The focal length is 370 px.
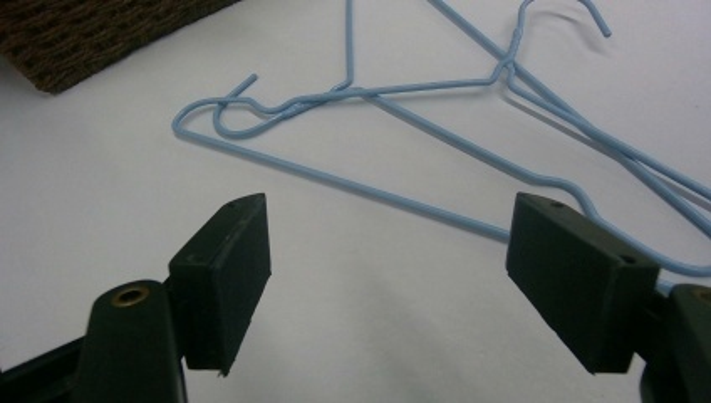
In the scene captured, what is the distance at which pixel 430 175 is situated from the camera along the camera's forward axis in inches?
8.21

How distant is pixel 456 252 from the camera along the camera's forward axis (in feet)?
0.599

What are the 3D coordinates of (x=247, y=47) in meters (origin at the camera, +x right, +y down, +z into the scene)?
(-0.088, -0.126, 0.298)

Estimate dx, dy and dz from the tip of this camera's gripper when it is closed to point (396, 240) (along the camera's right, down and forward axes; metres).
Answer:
(0.013, 0.014, 0.078)

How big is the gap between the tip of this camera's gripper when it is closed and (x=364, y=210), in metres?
0.090

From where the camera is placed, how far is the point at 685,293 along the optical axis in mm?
63

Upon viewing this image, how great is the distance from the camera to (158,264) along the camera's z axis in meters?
0.202

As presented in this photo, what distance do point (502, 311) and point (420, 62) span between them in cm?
17.8

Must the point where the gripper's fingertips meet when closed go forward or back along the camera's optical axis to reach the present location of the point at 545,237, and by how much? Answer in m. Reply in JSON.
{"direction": "back", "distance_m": 0.030}

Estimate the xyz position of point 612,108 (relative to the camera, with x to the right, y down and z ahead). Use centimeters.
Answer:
(15.5, -5.6, 21.7)

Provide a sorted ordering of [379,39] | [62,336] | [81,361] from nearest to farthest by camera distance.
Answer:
[81,361], [62,336], [379,39]

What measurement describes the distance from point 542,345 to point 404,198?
0.094 metres

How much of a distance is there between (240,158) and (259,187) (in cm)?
2.9

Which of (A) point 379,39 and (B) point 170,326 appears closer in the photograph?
(B) point 170,326

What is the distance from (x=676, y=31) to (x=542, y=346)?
0.785 ft

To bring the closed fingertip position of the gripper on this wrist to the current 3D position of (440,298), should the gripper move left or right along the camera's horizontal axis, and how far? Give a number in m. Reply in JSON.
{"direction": "right", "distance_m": 0.031}

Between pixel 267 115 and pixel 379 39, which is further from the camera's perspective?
pixel 379 39

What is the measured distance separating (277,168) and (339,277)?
8.3 cm

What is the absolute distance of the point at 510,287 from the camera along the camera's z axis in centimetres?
17.0

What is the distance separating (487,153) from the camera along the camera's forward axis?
8.29 inches

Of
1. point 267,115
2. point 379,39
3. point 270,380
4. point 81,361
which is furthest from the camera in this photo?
point 379,39

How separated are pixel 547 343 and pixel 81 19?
377mm

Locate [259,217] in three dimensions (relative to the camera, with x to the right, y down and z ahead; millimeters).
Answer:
(-24, 4, 93)

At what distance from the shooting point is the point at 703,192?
18.1 centimetres

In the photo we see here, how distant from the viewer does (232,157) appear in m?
0.237

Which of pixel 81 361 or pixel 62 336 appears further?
pixel 62 336

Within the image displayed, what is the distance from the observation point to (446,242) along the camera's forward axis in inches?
7.32
